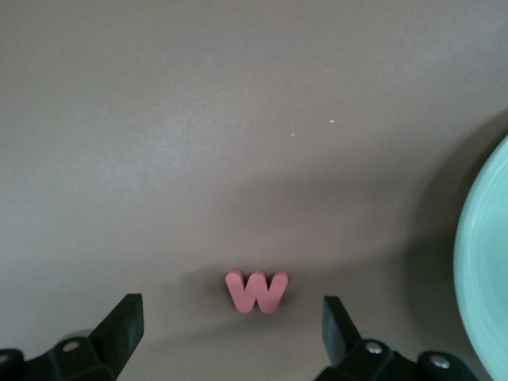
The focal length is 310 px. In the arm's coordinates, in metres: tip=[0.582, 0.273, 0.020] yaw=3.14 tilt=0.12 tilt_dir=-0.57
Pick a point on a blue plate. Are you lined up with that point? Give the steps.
Blue plate: at (480, 262)
Going straight down, the gripper lands at: (241, 289)
Offset right in the picture: about 0.131 m
Offset up in the picture: about 0.019 m
Picture right, in the arm's axes = (cos(yaw), sin(yaw)) = (cos(3.14), sin(3.14)) = (-1.000, 0.002)
Picture up, in the arm's axes = (-sin(yaw), cos(yaw)) = (-0.002, -1.000)
Move = offset right * picture right + offset up * picture up = 0.131 * (-1.000, 0.002) + 0.019 * (-0.002, -1.000) = (-0.131, -0.019) m
New position = tip + move = (0.582, 0.273) + (-0.131, -0.019) = (0.451, 0.254) m
Distance to move = sqrt((-0.131)^2 + (-0.019)^2) = 0.132 m
Lined up (within 0.02 m)? 0.132 >= 0.02, so no
